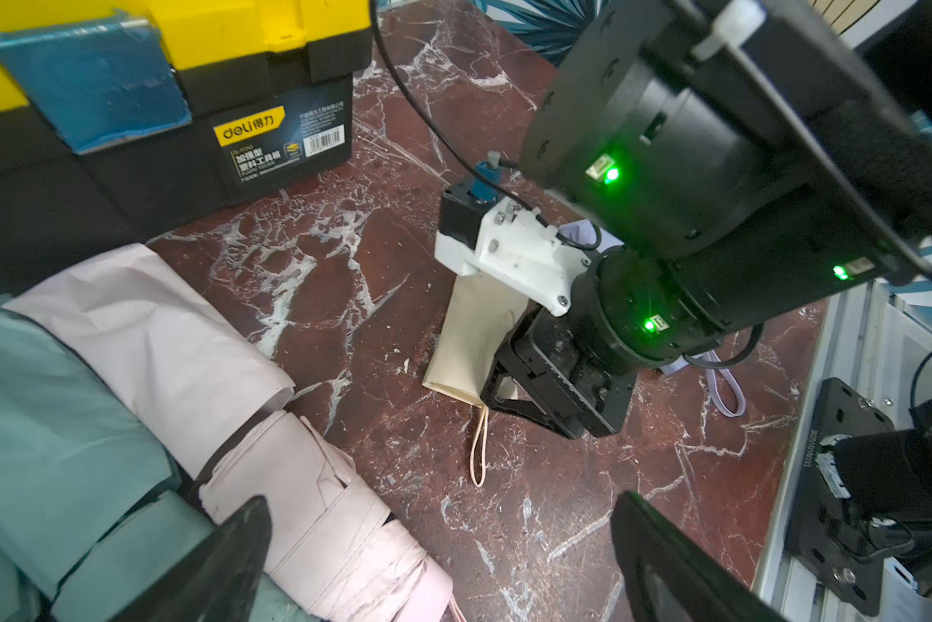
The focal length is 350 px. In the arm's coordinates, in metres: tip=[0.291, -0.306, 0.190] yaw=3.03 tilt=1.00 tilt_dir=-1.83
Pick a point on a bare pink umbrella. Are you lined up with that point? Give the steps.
Bare pink umbrella: pixel (323, 501)
Going straight down, the gripper lands at: (392, 515)
Gap right in the picture ≈ -0.042 m
Gap up in the picture ≈ 0.006 m
Picture right, in the arm's axes = (cos(yaw), sin(yaw)) = (cos(3.03), sin(3.03)) = (-0.994, 0.111)
Picture up, in the arm's axes = (-sin(yaw), cos(yaw)) = (-0.111, -0.994)
Move = gap right · picture right + gap up · picture up = -0.042 · (-0.994, 0.111) + 0.006 · (-0.111, -0.994) = (0.041, -0.011) m
New position = tip + move = (0.291, -0.306) + (0.041, -0.011) = (0.332, -0.317) m
Distance to move = √(0.041² + (-0.011)²) = 0.042 m
Lined up (within 0.02 m)? 0.042 ≥ 0.02, so no
